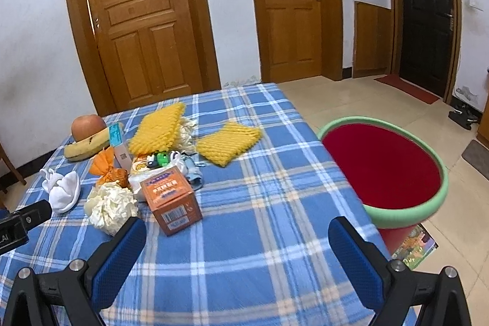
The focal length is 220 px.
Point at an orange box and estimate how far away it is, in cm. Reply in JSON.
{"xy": [170, 197], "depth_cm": 19.5}
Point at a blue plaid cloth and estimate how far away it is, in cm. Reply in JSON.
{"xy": [250, 289], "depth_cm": 15.8}
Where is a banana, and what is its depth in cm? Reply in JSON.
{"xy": [78, 151], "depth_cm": 33.5}
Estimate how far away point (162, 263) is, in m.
0.185
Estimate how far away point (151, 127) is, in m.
0.299
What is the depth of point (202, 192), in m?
0.256
